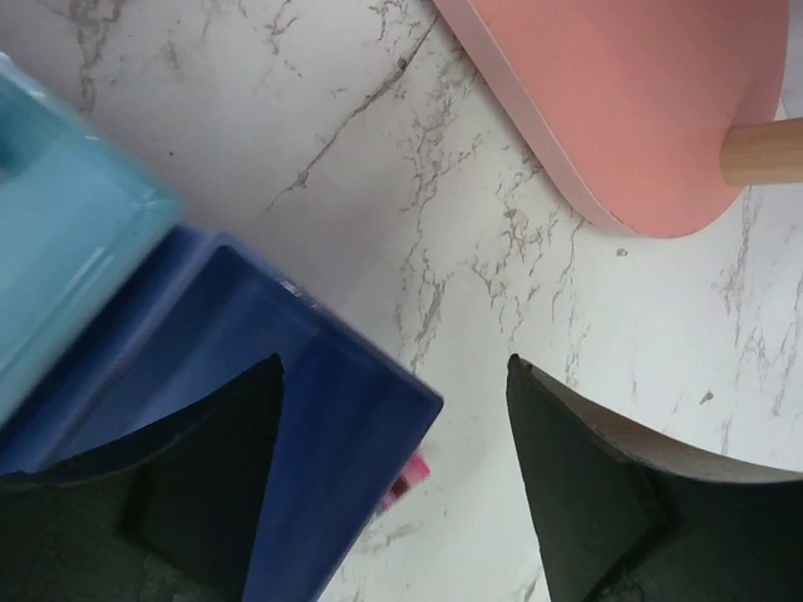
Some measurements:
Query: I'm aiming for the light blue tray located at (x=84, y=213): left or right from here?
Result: The light blue tray located at (x=84, y=213)? left.
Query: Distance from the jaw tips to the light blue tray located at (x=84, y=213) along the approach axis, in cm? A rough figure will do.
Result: Roughly 3 cm.
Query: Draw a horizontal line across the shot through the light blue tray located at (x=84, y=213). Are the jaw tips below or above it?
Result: In the shot, the jaw tips are below the light blue tray located at (x=84, y=213).
